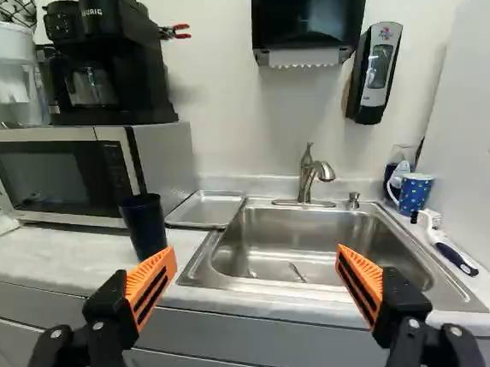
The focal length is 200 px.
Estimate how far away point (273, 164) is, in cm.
89.7
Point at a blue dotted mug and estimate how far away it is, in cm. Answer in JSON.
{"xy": [416, 187], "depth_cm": 68.6}
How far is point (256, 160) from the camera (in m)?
0.899
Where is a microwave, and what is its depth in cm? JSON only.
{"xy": [62, 174], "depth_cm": 56.1}
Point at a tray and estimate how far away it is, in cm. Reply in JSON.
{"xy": [209, 210], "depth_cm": 75.3}
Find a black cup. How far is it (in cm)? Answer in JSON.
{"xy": [140, 210], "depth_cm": 42.9}
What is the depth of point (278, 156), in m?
0.880
